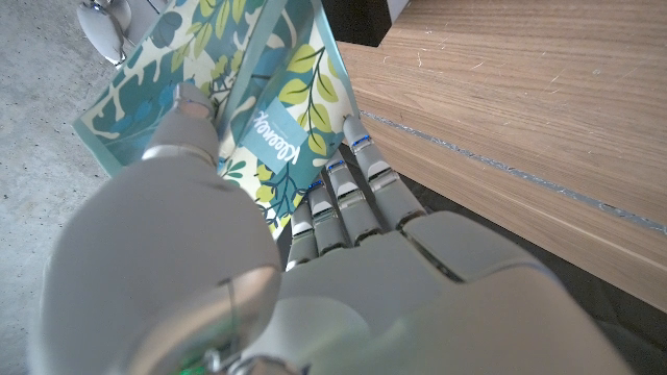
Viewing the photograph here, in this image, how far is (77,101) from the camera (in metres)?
0.813

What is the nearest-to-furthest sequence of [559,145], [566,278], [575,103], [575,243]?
[575,103] < [559,145] < [575,243] < [566,278]

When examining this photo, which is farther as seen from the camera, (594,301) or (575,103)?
(594,301)

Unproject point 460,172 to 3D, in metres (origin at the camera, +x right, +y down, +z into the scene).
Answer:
(0.273, -0.039, 0.484)

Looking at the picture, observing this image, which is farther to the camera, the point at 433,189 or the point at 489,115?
the point at 433,189

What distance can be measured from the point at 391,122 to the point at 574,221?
1.127ft

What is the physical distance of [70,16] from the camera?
0.743m

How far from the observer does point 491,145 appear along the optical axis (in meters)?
0.354

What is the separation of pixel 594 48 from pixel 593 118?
0.245 feet

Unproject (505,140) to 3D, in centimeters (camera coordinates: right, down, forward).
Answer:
(24.8, -6.8, 32.6)

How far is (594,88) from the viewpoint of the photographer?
206mm

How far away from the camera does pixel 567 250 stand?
1.521 ft

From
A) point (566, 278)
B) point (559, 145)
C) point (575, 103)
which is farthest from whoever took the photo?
point (566, 278)

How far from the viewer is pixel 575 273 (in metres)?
0.493

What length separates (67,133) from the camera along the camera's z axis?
2.719 feet

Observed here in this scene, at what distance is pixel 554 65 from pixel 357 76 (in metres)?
0.291

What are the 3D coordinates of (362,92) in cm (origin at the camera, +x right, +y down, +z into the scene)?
(6.9, -19.0, 47.9)

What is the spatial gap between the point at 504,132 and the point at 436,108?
9.9cm

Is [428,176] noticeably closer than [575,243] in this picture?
No

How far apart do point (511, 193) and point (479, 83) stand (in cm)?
24.4

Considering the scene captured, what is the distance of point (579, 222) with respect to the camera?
1.208 feet

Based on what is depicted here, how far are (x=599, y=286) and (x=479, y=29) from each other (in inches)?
22.38

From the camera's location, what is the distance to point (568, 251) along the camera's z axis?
46.5 cm
